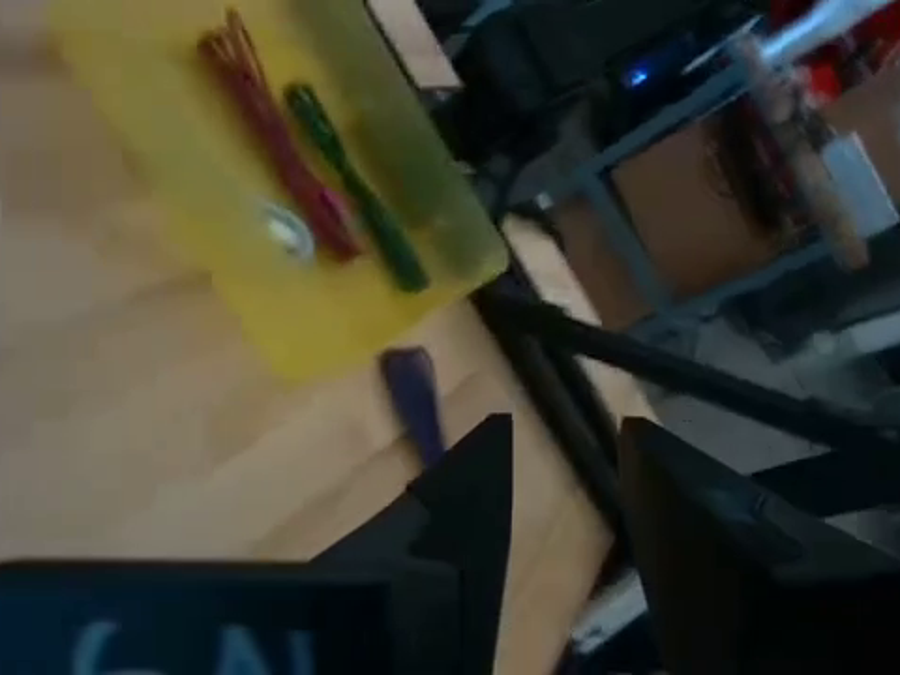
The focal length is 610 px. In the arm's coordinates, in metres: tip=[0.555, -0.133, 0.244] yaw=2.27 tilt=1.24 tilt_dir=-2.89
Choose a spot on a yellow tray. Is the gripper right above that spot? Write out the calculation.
Yellow tray: pixel (139, 77)
Where the gripper would land: (45, 639)
Gap right in the picture ≈ -0.081 m (as if seen from straight overhead; perspective puts the point's pixel right of the landing spot)
Gap up in the picture ≈ 0.244 m
Picture right, in the arm's axes = (cos(yaw), sin(yaw)) = (cos(2.27), sin(2.27)) = (-0.644, 0.765)
Picture up, in the arm's axes = (-sin(yaw), cos(yaw)) = (-0.765, -0.644)
Move = gap right * picture right + gap up * picture up = -0.081 * (-0.644, 0.765) + 0.244 * (-0.765, -0.644) = (-0.134, -0.219) m
Target = tip + move = (0.555, -0.133) + (-0.134, -0.219) = (0.421, -0.352) m
Length of the move = sqrt((-0.134)^2 + (-0.219)^2) = 0.257 m
Lined up (within 0.02 m)? 0.257 >= 0.02, so no
